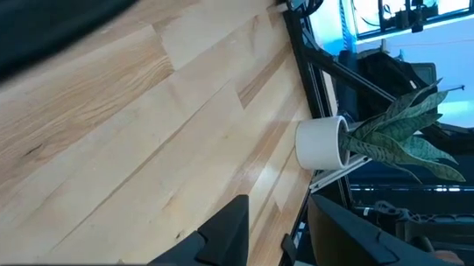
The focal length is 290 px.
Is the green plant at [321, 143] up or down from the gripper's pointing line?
down
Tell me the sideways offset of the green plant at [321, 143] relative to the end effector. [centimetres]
10.1 to the right
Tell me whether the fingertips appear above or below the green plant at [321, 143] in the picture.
below
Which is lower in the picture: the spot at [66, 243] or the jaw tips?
the spot at [66, 243]
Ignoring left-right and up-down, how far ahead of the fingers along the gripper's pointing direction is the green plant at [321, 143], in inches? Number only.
14.6
